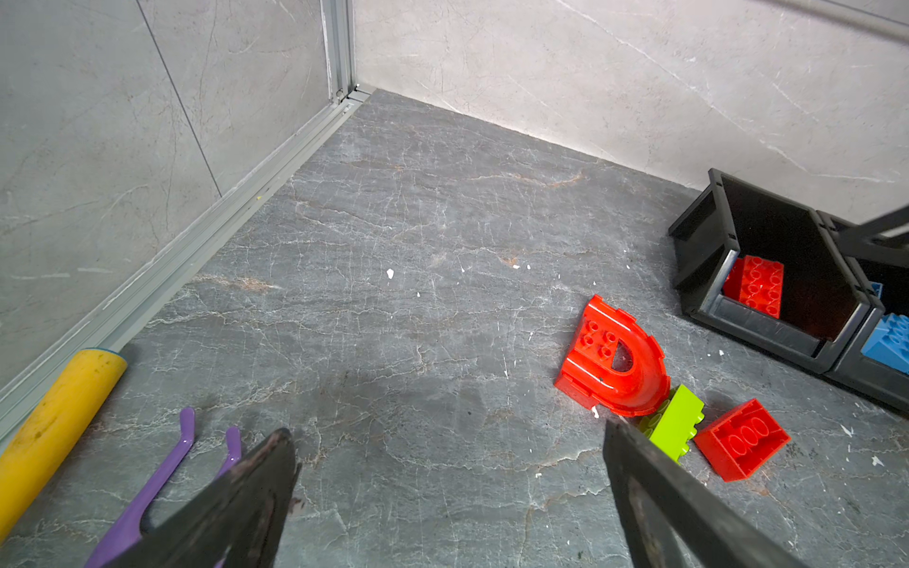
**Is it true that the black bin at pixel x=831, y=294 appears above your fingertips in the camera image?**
Yes

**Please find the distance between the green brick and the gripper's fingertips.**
20.8 cm

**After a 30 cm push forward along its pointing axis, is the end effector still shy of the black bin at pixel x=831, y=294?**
No

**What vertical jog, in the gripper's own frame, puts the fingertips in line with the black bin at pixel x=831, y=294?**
Down: 6.5 cm

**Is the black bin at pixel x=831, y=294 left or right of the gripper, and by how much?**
Right: 35.2 cm

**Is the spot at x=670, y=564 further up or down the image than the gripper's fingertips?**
Down

